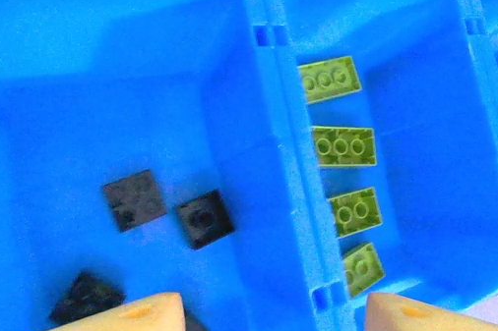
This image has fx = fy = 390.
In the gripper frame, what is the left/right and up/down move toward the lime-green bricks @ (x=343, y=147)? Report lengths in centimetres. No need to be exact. Right by 6 centimetres and down by 5 centimetres.
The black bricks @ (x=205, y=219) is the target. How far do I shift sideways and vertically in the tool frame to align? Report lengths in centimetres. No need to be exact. Left by 5 centimetres and down by 8 centimetres.
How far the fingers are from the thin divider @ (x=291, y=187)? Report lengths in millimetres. 102 millimetres.
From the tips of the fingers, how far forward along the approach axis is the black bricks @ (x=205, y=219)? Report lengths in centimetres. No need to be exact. 16 centimetres.
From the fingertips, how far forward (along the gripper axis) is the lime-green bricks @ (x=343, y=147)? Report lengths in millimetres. 221 millimetres.
